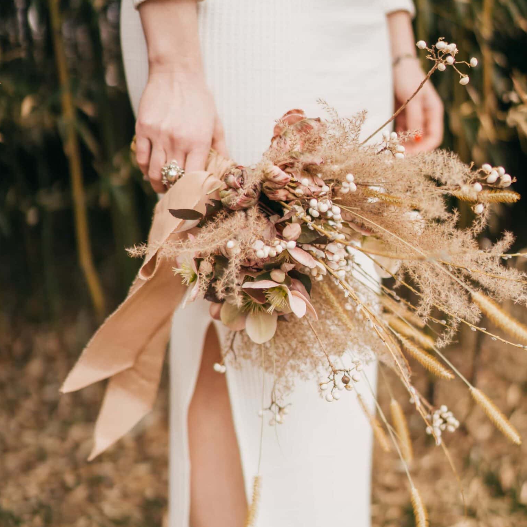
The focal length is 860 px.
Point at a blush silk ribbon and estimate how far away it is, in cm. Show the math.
Location: (142, 318)
Endpoints: (89, 458), (211, 154)
Apparent size = √((211 - 89)² + (458 - 154)²) = 328 px
Real size ≈ 29.5 cm
Distance from the camera = focal length · real size / apparent size = 860 · 29.5 / 328 = 77.3 cm
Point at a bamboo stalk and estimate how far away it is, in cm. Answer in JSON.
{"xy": [69, 127], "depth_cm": 111.4}
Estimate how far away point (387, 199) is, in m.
0.679
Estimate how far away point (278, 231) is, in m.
0.672
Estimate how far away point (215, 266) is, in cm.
67.7
